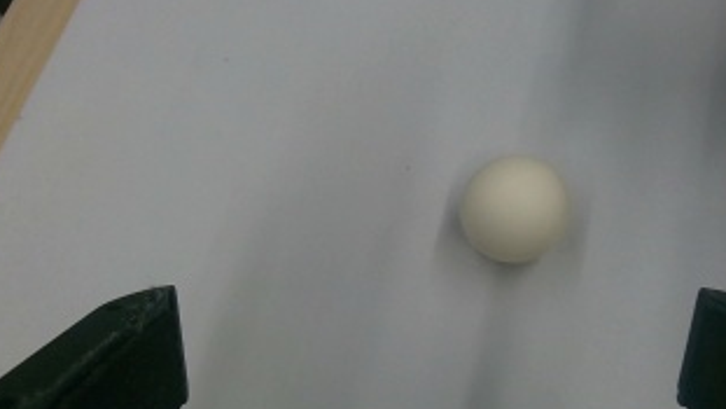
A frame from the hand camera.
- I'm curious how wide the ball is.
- 1.5 inches
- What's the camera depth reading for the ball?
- 7.0 inches
